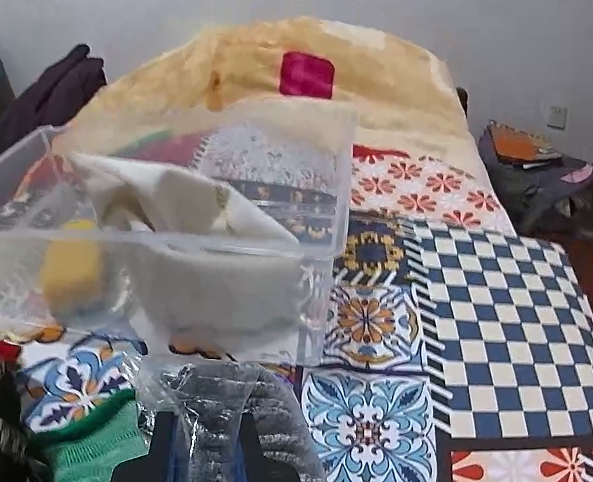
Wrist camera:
So how far away from us is point <357, 92> in this picture in m? Round it.
0.66
So how far away from us is the patterned bedspread at <512, 307> in this picture in m? Round it.
0.24
So how far away from us is the green knit cloth at <93, 461> in this picture in m? Round it.
0.13
So how far away from us is point <235, 325> in this picture in m? Round it.
0.19
So how far away from us is the cream cloth at <211, 272> in this picture in m? Round it.
0.17
So how far away from us is point <279, 101> in this picture in m? Round it.
0.62
Calculate the distance from the patterned bedspread at <512, 307> to the cream cloth at <211, 272>. Report lengths in m. Round it.
0.18
How far is point <258, 12> from the green knit cloth at <93, 461> in m? Round it.
1.50
